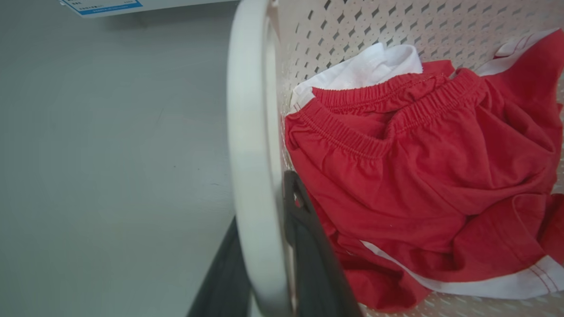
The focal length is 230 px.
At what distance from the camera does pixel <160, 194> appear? 11 inches.
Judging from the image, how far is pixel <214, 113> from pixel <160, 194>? 5 inches.
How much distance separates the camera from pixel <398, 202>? 8 inches.
